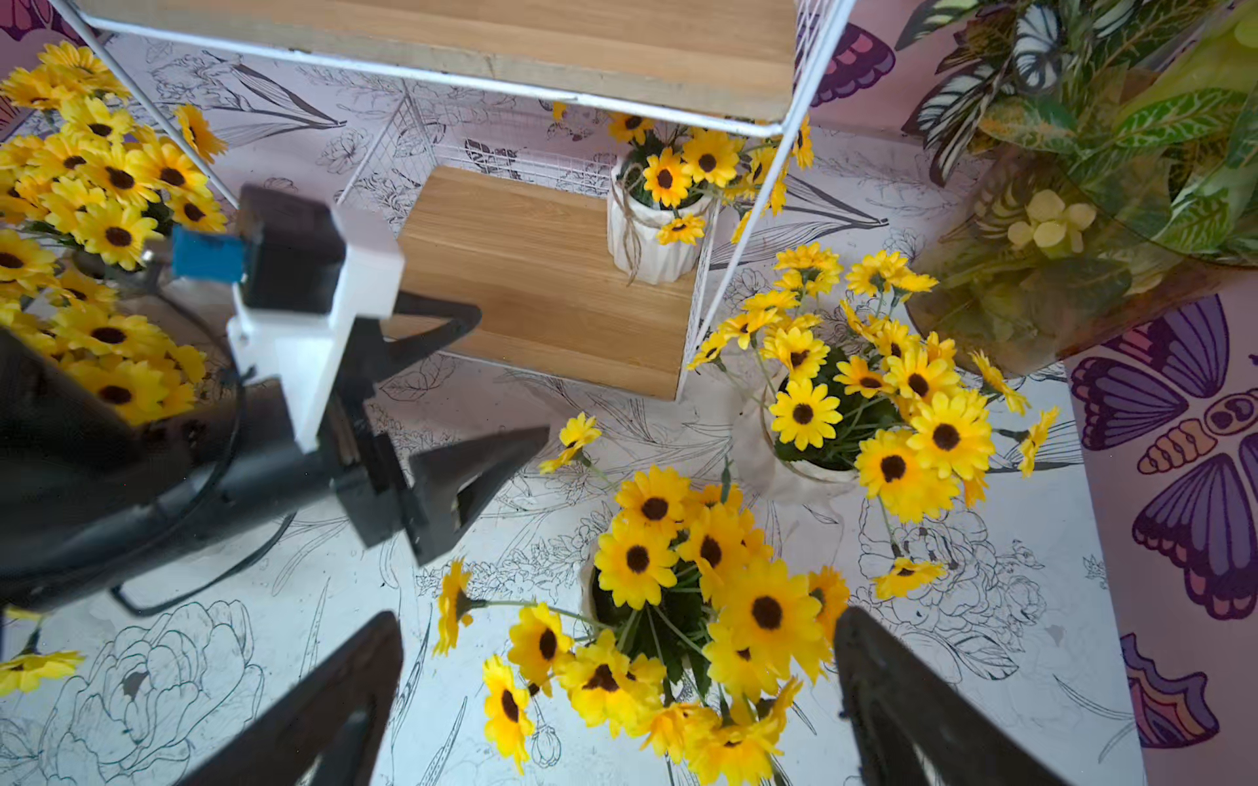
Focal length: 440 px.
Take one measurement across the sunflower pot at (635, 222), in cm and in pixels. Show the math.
Real size ≈ 9.1 cm
Edge pixels: (607, 217), (691, 270)
Apparent size = sqrt((691 - 607)^2 + (270 - 217)^2) = 99 px
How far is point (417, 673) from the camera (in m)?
0.31
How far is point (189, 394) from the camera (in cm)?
24.4
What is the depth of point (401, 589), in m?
0.33
